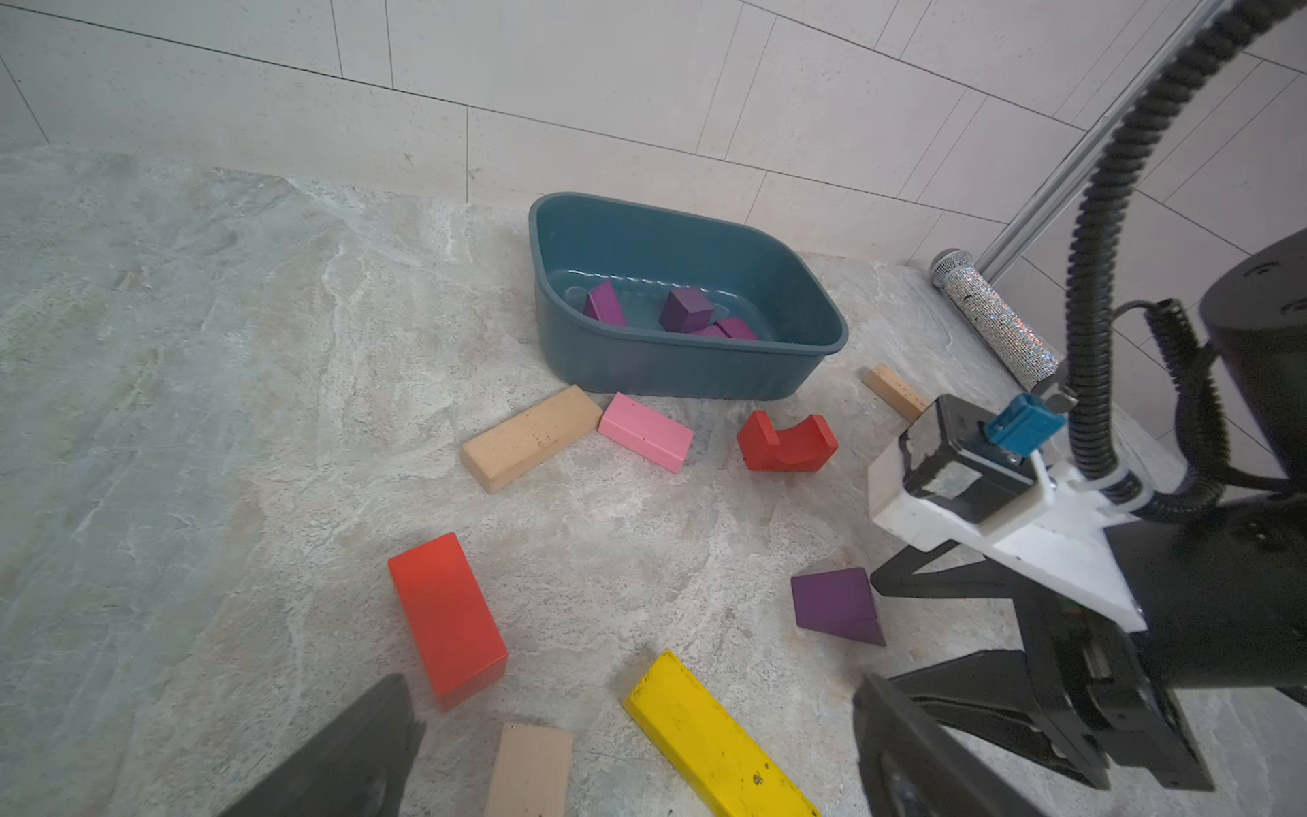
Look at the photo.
**Question:** Guess the length of the red bar located at (451,622). (in inches) Just the number.
**Answer:** 2.6

